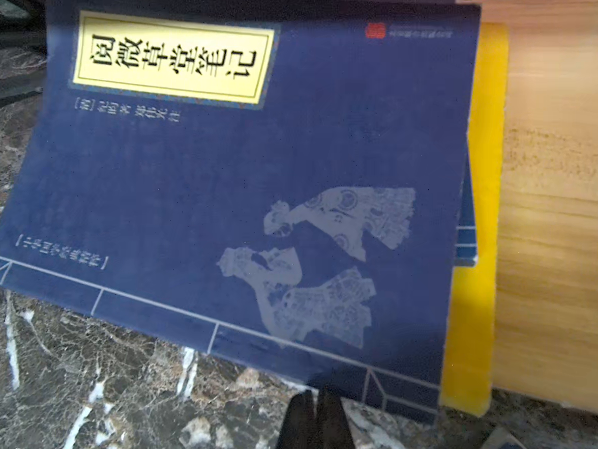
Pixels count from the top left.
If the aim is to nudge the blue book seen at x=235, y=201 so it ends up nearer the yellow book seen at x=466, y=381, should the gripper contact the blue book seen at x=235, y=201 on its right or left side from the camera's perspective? left
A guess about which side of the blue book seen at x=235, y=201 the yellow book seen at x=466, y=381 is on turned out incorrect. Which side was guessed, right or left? left
